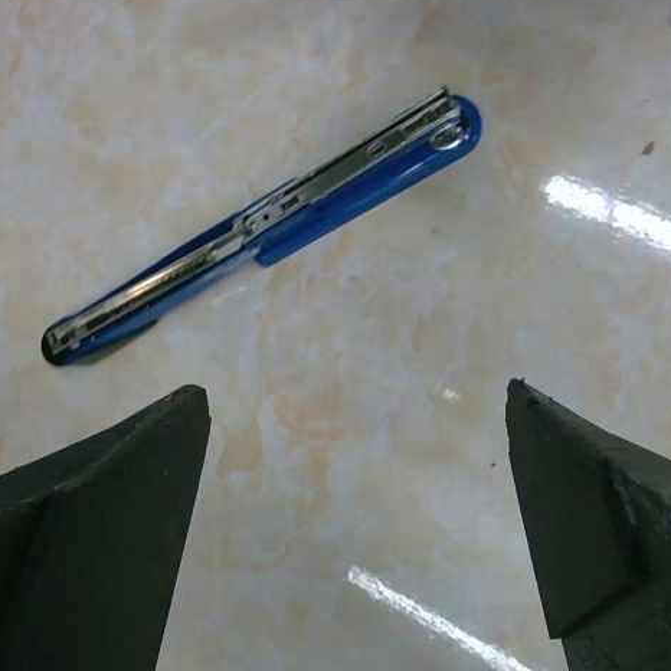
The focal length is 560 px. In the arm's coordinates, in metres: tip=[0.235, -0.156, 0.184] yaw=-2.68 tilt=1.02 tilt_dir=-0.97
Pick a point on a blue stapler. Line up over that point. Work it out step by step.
Blue stapler: pixel (437, 131)
Going straight down, the gripper lands at: (425, 400)
Gap right in the image ≈ 0.013 m
Gap up in the image ≈ 0.142 m
Image right, in the arm's axes = (cos(yaw), sin(yaw)) = (cos(-2.68), sin(-2.68)) = (-0.895, -0.445)
Image up, in the arm's axes = (-sin(yaw), cos(yaw)) = (0.445, -0.895)
Move = gap right × image right + gap up × image up = 0.013 × (-0.895, -0.445) + 0.142 × (0.445, -0.895) = (0.052, -0.133) m
Target = tip + move = (0.235, -0.156) + (0.052, -0.133) = (0.287, -0.289) m
Distance to move = √(0.052² + (-0.133)²) = 0.143 m
Lined up to begin with (within 0.02 m)? 0.143 ≥ 0.02, so no
